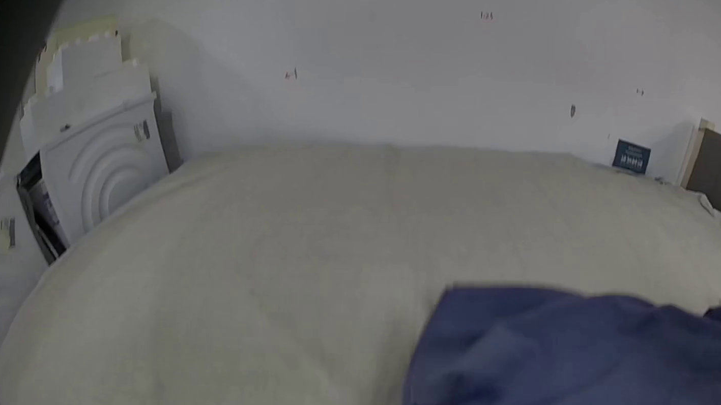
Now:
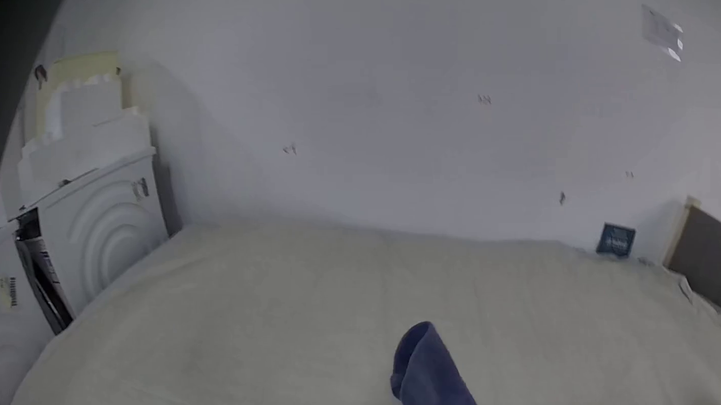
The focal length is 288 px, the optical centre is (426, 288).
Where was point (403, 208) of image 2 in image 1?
[408, 121]
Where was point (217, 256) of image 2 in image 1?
[217, 173]
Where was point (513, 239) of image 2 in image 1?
[524, 151]
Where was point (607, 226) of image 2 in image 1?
[621, 143]
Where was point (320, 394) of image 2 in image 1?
[312, 251]
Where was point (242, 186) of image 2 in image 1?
[244, 116]
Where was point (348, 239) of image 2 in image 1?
[352, 149]
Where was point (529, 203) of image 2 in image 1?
[539, 114]
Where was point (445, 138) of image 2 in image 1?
[448, 50]
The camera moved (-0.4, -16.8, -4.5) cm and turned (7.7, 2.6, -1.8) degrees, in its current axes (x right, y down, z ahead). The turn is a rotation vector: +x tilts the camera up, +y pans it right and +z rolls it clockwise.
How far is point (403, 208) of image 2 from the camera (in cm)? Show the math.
In image 1: (408, 121)
Lens distortion: too large to triangulate
Depth by eye ≈ 98.6 cm
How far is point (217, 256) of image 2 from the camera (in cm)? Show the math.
In image 1: (217, 173)
Lens distortion: too large to triangulate
Depth by eye ≈ 69.7 cm
